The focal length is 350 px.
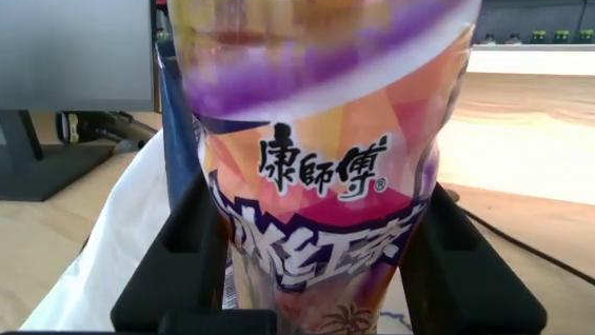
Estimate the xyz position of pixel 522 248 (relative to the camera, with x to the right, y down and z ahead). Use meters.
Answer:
(0.234, 0.084, 0.366)

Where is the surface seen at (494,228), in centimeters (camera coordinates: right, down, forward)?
(22.2, 6.8, 39.7)

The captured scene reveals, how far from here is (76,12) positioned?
43.3cm

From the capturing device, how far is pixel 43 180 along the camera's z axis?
47.4 cm

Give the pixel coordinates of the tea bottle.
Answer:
[323,152]

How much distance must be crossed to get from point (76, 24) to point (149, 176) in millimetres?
332

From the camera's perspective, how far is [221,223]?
3.57 inches

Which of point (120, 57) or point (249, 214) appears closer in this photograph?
point (249, 214)

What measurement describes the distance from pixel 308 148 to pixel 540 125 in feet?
1.428

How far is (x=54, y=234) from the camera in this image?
14.49 inches

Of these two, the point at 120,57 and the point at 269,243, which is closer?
the point at 269,243

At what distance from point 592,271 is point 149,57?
1.759 feet

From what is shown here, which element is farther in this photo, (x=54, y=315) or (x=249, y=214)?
(x=54, y=315)

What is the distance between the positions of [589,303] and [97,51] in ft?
1.926

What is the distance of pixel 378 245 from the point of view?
0.272 feet

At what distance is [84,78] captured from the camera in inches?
17.51

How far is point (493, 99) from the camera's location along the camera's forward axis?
401 mm

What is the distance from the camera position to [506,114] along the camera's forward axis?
40.4 cm
